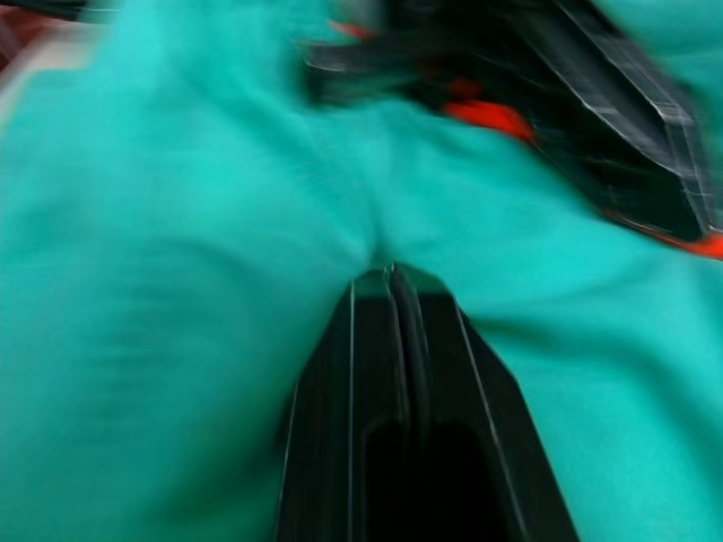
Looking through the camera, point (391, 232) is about 101 millimetres away.
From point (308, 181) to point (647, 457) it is 86 millimetres.
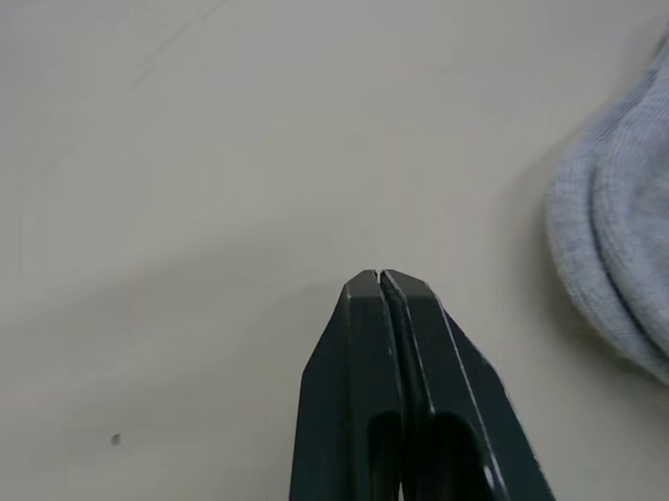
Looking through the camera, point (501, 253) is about 119 millimetres away.
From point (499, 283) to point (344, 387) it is 69 millimetres.
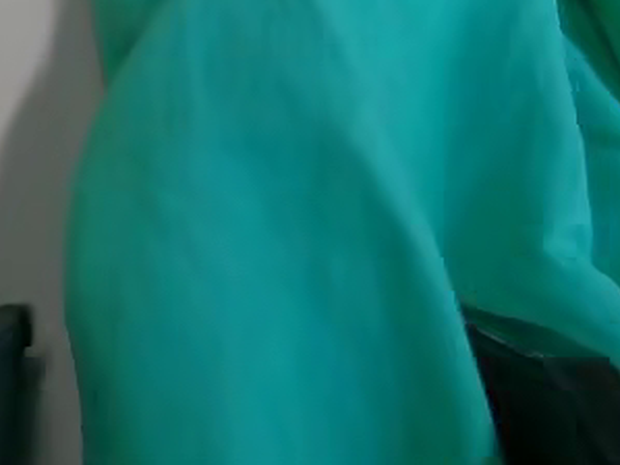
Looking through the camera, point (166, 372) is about 73 millimetres away.
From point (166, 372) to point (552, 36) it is 78 millimetres.
